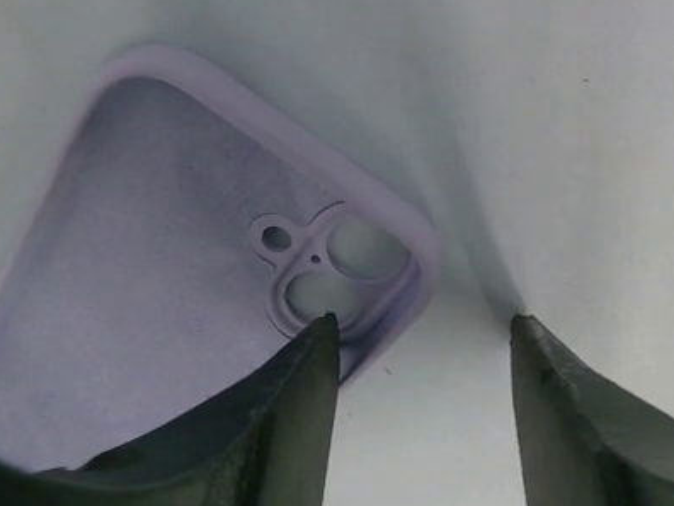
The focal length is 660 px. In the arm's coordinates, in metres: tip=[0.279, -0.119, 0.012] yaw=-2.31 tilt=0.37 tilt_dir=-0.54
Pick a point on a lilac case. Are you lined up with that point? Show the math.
Lilac case: at (198, 225)
Spot straight below the gripper: (424, 328)
Gap right in the picture: about -0.046 m
Gap up in the picture: about 0.025 m
Picture right, in the arm's axes = (cos(yaw), sin(yaw)) = (cos(-2.31), sin(-2.31)) = (-0.674, -0.739)
Picture up, in the arm's axes = (-sin(yaw), cos(yaw)) = (0.739, -0.674)
Move = gap right * picture right + gap up * picture up = -0.046 * (-0.674, -0.739) + 0.025 * (0.739, -0.674) = (0.049, 0.017) m
Target = tip + move = (0.279, -0.119) + (0.049, 0.017) = (0.328, -0.102) m
Length of the move = sqrt(0.049^2 + 0.017^2) = 0.052 m
Lined up (within 0.02 m)? 0.052 >= 0.02, so no
